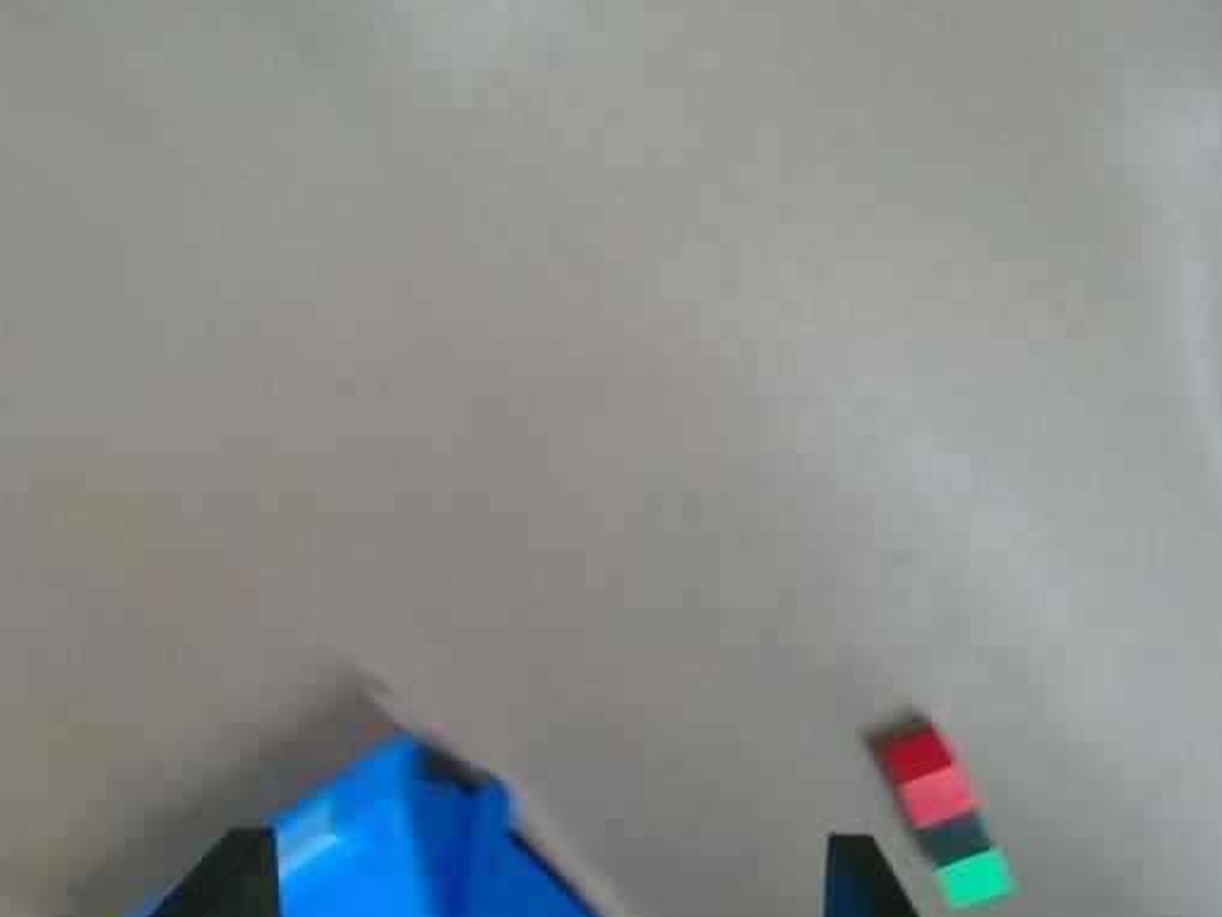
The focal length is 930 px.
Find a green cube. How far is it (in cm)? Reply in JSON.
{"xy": [975, 879], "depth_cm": 49.6}
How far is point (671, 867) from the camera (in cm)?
54.0
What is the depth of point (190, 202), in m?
0.406
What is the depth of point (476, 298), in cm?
42.0
